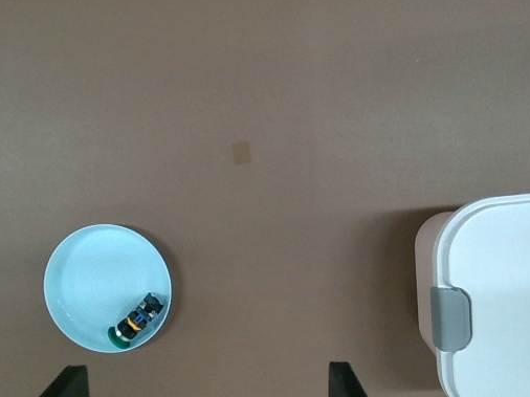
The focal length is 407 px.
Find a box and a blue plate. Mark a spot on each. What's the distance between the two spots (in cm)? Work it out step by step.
Box: pixel (505, 308), depth ≈ 40.2 cm
Blue plate: pixel (96, 276), depth ≈ 58.7 cm
Gap across the image ≈ 47.1 cm
Depth gap = 58.7 − 40.2 = 18.5 cm
Straight-line distance = √(gap across the image² + depth gap²) = √(47.1² + 18.5²) = 50.6 cm
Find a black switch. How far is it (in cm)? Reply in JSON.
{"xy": [137, 318], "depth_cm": 55.1}
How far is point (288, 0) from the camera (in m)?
0.549
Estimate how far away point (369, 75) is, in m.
0.548
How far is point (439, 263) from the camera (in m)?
0.412
